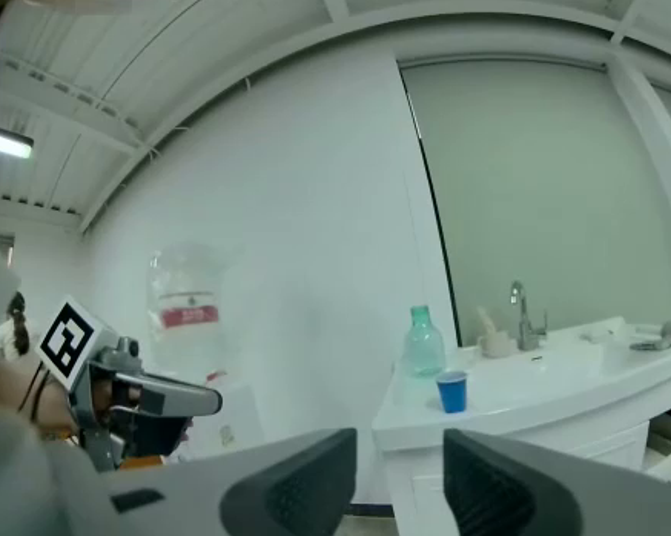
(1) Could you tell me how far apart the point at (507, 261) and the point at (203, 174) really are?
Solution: 1.824 m.
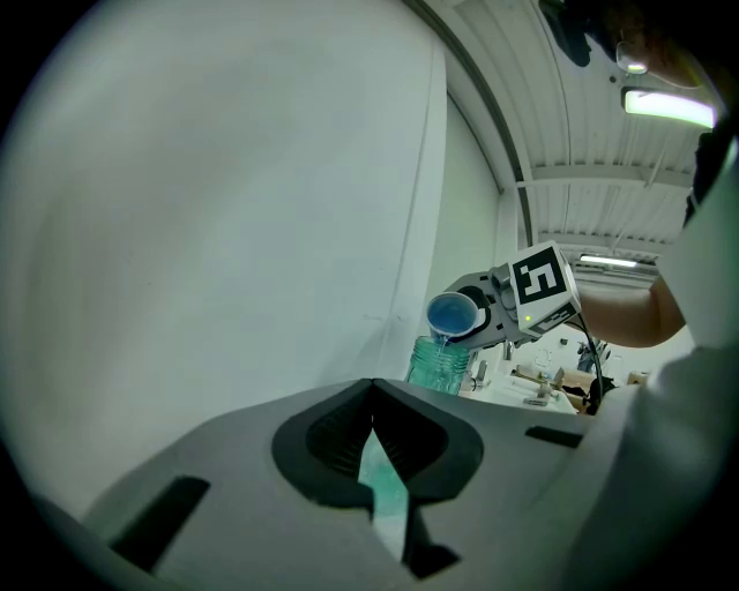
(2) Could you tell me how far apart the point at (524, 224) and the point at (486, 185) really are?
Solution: 1.593 m.
